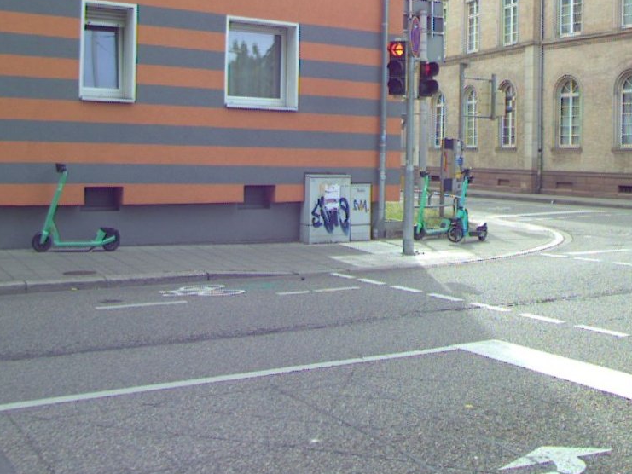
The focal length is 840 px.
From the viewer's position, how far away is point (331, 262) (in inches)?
452

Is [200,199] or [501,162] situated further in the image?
[501,162]

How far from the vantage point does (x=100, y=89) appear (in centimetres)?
1186

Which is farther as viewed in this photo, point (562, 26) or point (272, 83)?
point (562, 26)

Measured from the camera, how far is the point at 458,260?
11481 millimetres

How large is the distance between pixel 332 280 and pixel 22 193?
182 inches

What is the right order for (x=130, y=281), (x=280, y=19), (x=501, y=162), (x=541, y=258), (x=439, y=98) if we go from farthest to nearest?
(x=439, y=98) > (x=501, y=162) > (x=280, y=19) > (x=541, y=258) > (x=130, y=281)

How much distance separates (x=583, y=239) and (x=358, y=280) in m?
6.33

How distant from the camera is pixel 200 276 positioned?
32.0ft

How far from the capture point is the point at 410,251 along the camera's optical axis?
40.6ft

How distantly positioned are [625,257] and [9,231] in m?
8.57

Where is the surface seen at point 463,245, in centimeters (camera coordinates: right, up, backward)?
(234, -11, -1339)

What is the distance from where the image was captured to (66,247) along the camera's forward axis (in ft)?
37.1

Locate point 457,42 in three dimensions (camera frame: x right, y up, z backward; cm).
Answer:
(662, 875, -3862)

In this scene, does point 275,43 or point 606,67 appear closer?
point 275,43

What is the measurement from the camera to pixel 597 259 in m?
11.6

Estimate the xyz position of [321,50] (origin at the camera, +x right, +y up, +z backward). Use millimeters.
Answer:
(82, 2981, -13764)

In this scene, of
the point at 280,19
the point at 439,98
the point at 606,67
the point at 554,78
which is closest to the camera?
the point at 280,19

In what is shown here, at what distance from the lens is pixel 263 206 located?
13.6m

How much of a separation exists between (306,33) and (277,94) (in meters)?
1.08

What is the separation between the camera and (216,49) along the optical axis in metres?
12.7

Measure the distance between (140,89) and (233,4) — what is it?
2.00 meters

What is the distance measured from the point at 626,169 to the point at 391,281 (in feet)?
76.5
